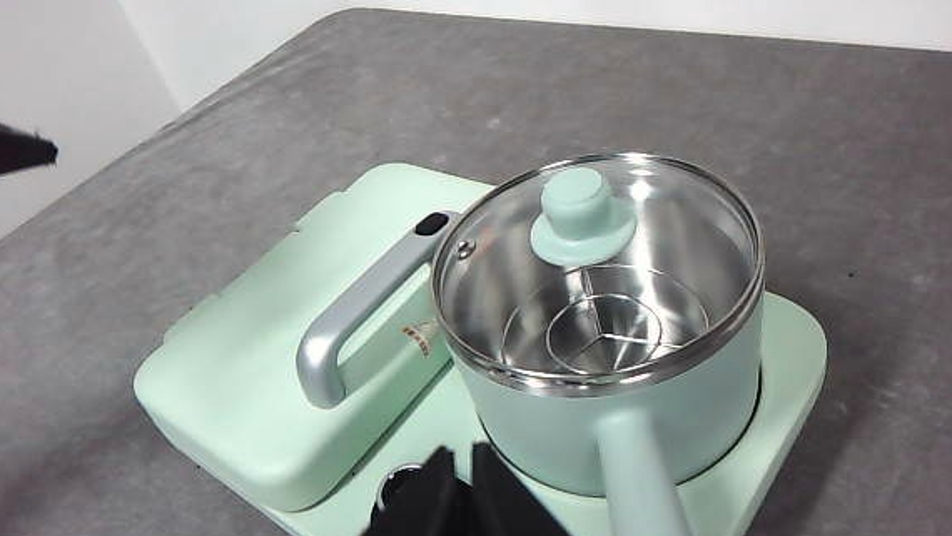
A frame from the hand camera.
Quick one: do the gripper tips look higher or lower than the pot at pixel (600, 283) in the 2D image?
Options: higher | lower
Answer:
lower
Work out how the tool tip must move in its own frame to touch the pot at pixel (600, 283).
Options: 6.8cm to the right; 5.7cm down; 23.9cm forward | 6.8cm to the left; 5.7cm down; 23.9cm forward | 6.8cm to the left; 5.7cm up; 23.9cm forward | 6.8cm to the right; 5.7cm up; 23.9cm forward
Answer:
6.8cm to the right; 5.7cm down; 23.9cm forward
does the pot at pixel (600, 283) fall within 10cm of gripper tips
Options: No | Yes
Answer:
No
